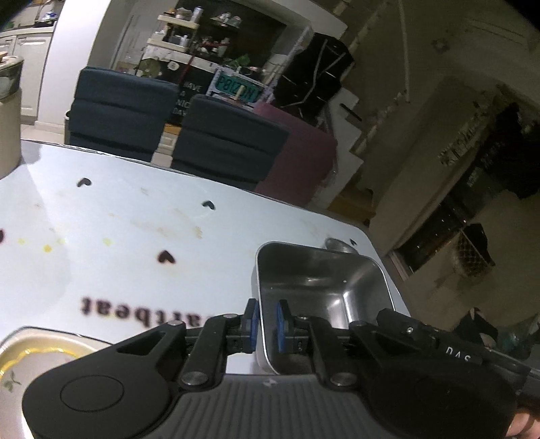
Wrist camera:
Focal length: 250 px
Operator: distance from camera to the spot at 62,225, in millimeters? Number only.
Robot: 286
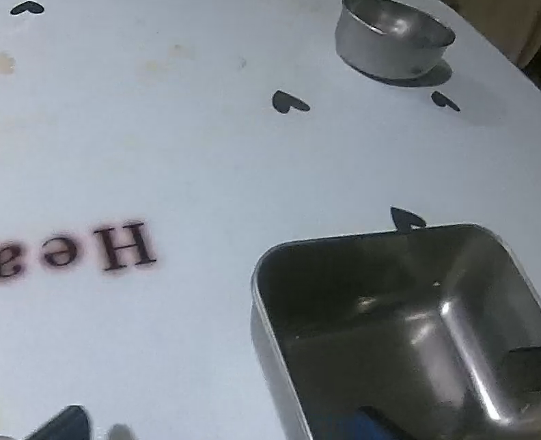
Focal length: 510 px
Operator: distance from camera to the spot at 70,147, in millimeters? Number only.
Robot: 258
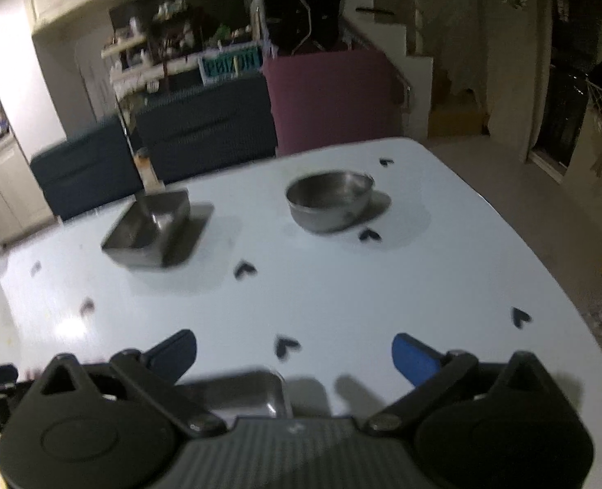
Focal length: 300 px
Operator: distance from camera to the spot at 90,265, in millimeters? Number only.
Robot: 397
